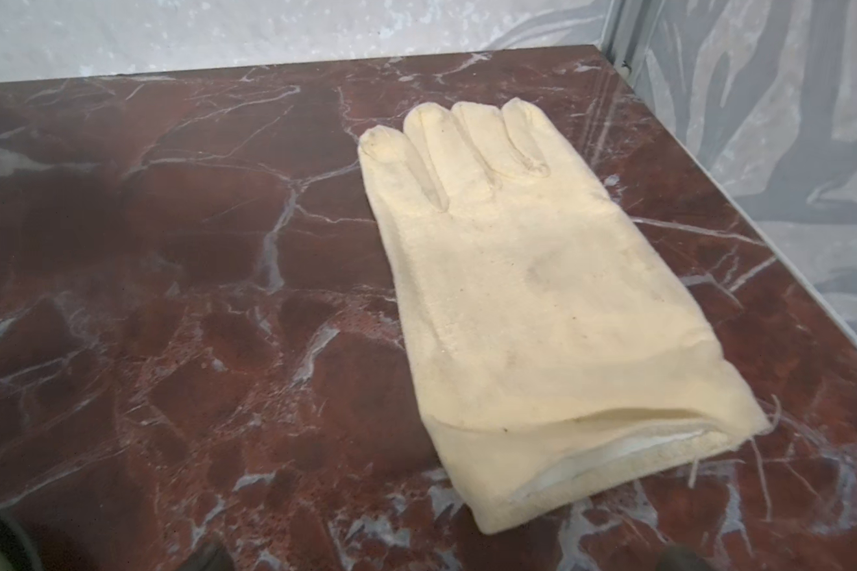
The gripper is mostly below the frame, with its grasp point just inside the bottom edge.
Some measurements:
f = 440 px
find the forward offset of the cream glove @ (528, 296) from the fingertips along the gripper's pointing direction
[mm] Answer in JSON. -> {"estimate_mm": 133}
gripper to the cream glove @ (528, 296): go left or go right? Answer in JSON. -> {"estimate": "right"}
